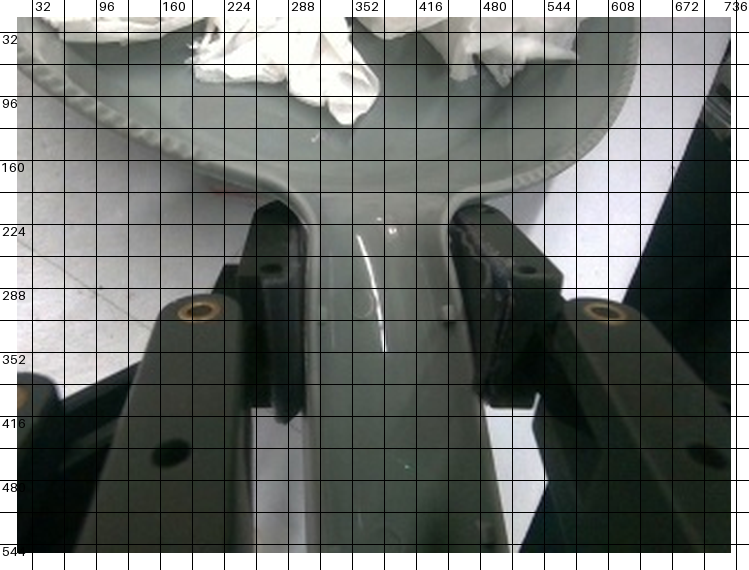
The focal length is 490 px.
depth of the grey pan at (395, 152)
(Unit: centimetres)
about 13.4 centimeters

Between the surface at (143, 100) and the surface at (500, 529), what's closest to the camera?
the surface at (500, 529)

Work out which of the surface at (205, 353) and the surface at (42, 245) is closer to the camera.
the surface at (205, 353)

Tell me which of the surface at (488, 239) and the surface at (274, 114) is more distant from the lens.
the surface at (274, 114)

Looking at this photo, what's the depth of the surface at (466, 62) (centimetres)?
about 14.1 centimeters

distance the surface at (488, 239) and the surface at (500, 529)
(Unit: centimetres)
about 5.0 centimeters

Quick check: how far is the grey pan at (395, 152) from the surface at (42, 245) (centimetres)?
about 9.1 centimeters

